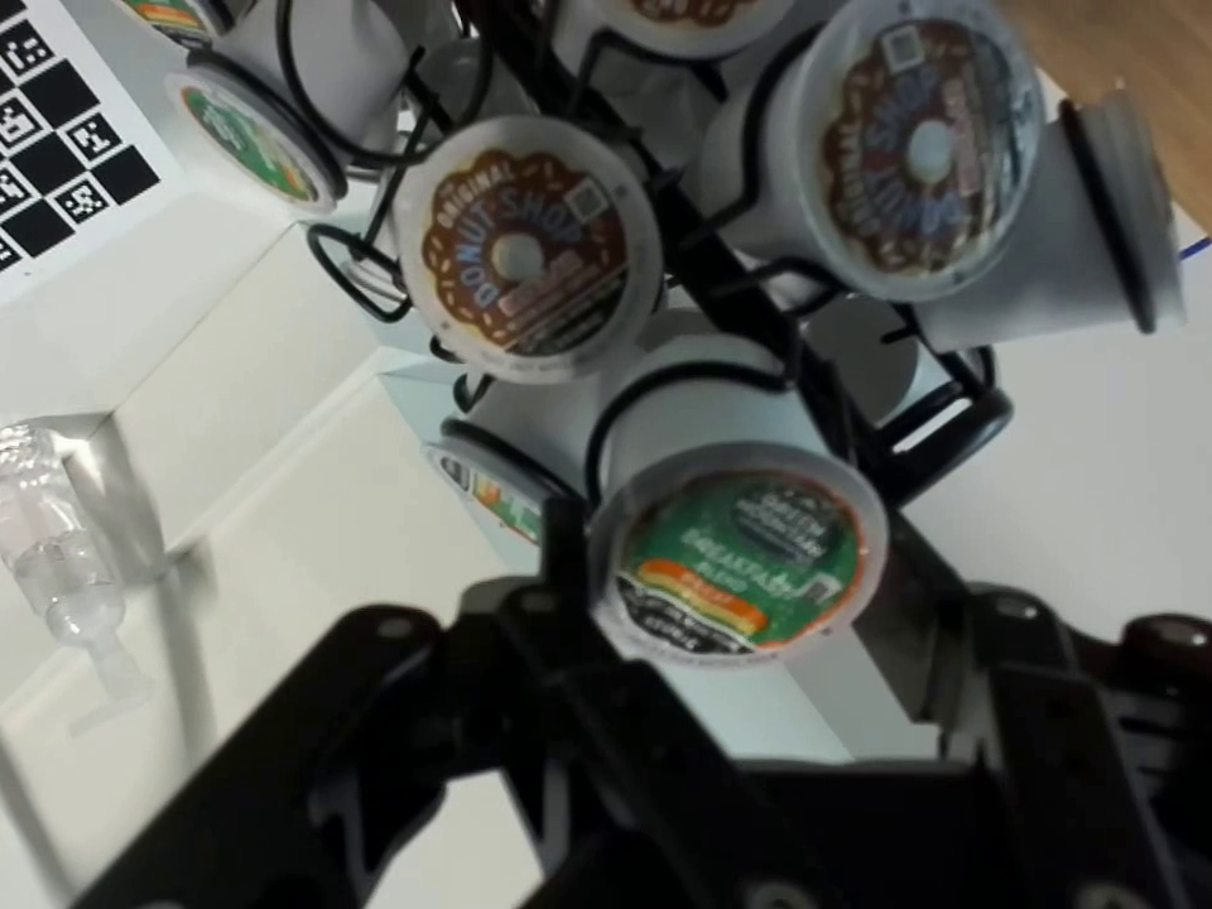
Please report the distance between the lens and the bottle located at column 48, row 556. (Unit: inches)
Its depth is about 21.8 inches.
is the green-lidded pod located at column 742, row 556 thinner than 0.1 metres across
yep
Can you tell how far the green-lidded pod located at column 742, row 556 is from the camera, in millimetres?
Roughly 143 millimetres from the viewpoint.
